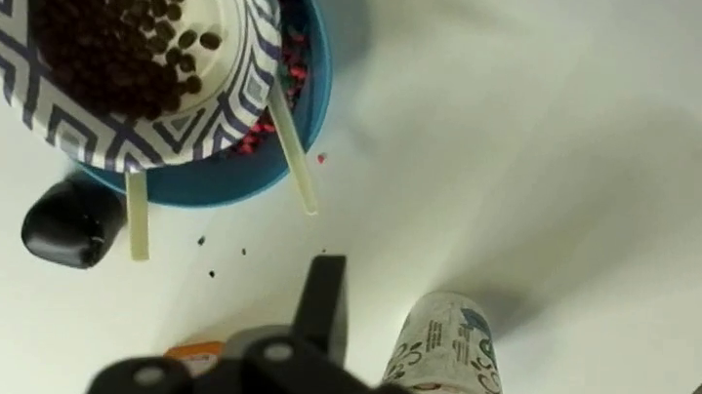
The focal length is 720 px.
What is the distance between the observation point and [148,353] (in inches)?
22.58

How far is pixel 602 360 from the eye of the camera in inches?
19.58

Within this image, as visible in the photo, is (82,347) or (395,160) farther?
(82,347)

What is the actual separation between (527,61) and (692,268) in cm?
17.9

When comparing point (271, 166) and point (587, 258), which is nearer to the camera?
point (271, 166)

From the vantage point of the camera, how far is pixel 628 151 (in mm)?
431

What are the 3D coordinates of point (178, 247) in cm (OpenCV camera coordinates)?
(-12.0, 3.5, 50.9)

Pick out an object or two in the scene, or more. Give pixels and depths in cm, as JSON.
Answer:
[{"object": "blue bowl", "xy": [202, 185], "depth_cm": 42.7}]

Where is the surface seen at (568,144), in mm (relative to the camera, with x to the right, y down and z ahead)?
(135, -32, 436)

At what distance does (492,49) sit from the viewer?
41.9cm

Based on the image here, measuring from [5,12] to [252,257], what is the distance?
0.217 meters

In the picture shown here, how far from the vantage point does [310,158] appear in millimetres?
466

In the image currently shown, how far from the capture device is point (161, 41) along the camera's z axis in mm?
388

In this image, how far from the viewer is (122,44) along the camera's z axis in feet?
1.272

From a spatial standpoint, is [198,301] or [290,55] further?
[198,301]

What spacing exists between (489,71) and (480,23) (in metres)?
0.029

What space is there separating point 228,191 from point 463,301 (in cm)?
18.1

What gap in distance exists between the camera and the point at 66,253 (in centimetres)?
46.7
